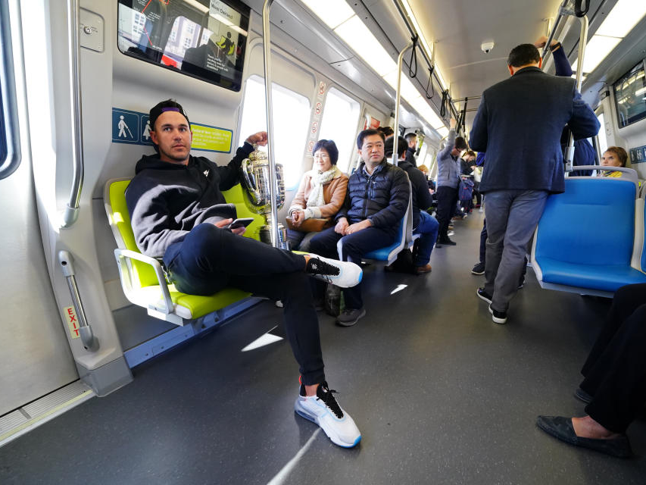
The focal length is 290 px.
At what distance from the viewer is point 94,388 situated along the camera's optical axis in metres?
1.81

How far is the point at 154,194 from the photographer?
1690 mm

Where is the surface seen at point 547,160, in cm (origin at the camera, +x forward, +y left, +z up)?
(207, -168, 61)

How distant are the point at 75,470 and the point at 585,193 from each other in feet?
11.5

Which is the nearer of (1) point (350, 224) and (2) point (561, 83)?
(2) point (561, 83)

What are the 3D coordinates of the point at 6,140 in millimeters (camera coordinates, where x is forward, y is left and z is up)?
(1602, 1675, 541)

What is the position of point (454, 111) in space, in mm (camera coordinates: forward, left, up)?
(7407, -3453, 3448)

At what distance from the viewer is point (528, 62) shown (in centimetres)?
218

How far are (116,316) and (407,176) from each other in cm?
264

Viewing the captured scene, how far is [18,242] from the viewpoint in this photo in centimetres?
166

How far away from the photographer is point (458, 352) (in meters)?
2.02

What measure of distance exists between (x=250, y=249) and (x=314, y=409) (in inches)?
34.3

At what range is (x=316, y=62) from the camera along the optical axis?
3.87 meters

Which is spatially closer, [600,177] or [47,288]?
[47,288]

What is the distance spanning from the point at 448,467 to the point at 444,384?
553 mm

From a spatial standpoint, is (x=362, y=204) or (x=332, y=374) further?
(x=362, y=204)

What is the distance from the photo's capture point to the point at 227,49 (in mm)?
2379

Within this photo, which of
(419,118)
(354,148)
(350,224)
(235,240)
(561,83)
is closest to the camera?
(235,240)

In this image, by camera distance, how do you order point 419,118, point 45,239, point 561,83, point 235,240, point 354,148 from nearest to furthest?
point 235,240, point 45,239, point 561,83, point 354,148, point 419,118

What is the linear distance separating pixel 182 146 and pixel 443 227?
5019 millimetres

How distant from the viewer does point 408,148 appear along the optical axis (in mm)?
3982

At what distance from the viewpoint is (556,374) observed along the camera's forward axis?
1.74 meters

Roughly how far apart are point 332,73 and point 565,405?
4.52 metres
